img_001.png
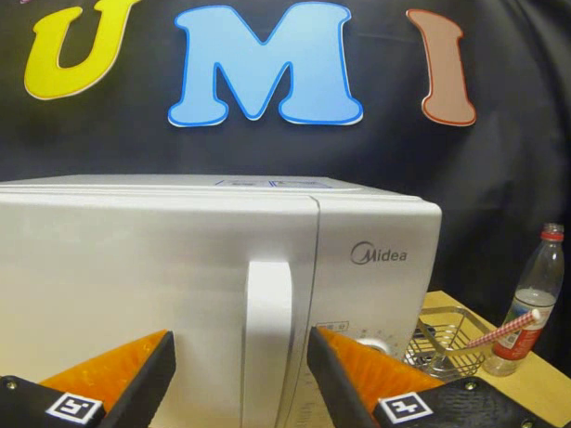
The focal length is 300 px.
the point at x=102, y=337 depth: 5.5 inches
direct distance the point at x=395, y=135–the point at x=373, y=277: 17.1 inches
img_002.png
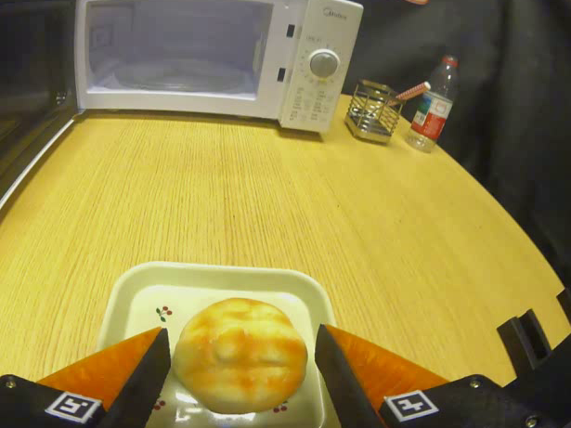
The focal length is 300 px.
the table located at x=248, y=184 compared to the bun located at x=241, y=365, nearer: the bun
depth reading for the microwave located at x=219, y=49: 14.6 inches
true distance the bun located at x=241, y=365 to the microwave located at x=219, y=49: 17.1 inches
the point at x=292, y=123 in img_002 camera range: 16.9 inches
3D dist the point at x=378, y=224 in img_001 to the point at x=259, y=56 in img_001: 18.9 inches
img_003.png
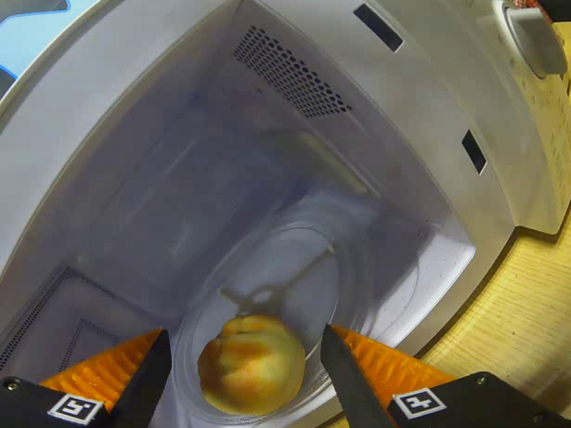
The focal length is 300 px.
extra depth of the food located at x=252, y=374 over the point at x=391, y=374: 1.5 inches
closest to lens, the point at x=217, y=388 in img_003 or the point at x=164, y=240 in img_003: the point at x=217, y=388 in img_003
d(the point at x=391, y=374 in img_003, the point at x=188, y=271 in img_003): 10.0 inches
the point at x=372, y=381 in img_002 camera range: 3.7 inches
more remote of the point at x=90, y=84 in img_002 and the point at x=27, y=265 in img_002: the point at x=90, y=84 in img_002
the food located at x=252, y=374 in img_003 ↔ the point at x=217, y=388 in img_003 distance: 0.9 inches
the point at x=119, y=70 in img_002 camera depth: 14.0 inches
